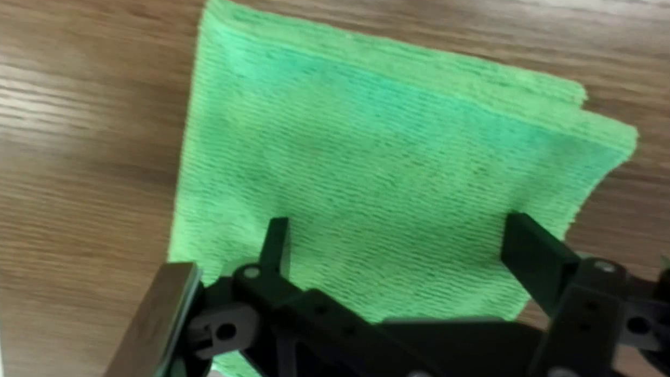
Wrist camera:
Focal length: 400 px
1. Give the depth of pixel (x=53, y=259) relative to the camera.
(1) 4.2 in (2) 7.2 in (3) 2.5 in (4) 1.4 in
(2)
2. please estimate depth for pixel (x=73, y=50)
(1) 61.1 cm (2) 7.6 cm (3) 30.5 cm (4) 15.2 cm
(4)
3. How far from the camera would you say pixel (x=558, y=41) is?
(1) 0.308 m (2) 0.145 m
(2)
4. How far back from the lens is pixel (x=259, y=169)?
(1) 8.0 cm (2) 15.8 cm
(2)
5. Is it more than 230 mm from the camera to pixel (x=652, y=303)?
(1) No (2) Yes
(1)
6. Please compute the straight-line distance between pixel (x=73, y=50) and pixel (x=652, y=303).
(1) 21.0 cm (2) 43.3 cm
(1)
